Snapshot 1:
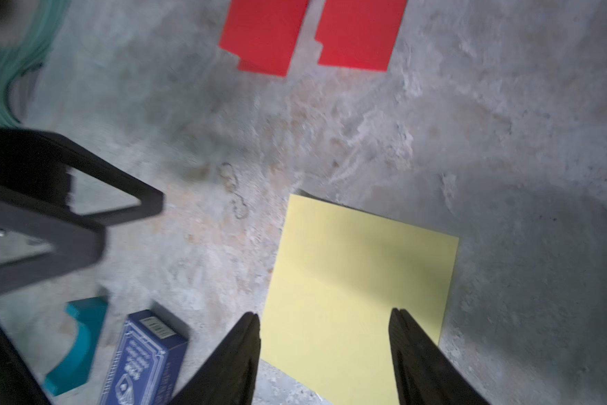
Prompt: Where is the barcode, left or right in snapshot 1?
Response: left

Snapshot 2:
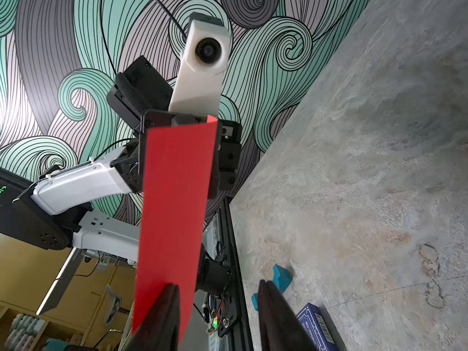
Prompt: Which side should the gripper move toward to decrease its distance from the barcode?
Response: right

